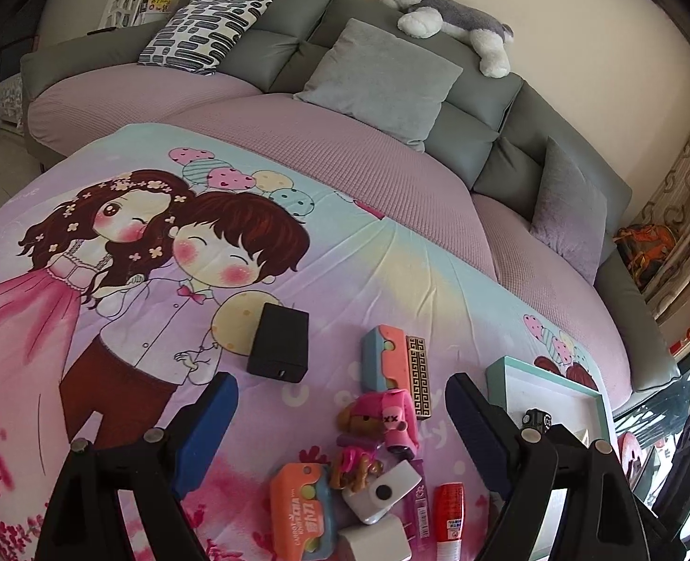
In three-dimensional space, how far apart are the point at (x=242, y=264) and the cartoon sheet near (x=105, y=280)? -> ~13.1 centimetres
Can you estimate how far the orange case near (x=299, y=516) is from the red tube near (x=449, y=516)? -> ~12.0 centimetres
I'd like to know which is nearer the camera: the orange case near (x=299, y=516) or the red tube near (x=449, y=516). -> the orange case
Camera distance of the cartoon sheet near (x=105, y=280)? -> ~18.5 centimetres
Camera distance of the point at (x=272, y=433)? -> ~17.6 centimetres
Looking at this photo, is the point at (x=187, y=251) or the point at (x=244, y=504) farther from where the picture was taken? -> the point at (x=187, y=251)
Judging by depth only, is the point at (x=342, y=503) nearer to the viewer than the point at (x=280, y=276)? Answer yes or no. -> yes
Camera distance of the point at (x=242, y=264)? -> ~25.6 centimetres
